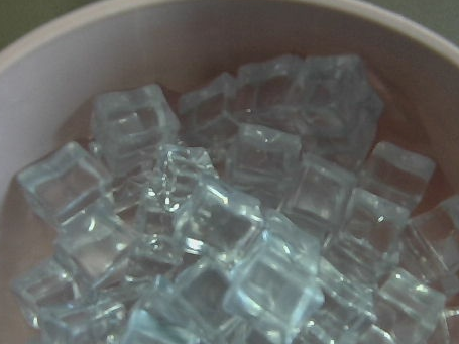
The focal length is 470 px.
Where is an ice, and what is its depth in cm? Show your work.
Position in the image: (65, 183)
Opposite edges: (32, 206), (101, 165)
Span in the image = sqrt((101 - 32)^2 + (206 - 165)^2) = 80 px
Actual span ≈ 2.8 cm
Distance from the camera = focal length * actual span / span in the image = 470 * 2.8 / 80 = 16.4 cm
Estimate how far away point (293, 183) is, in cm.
16.0
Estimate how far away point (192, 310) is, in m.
0.16
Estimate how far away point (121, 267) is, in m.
0.17
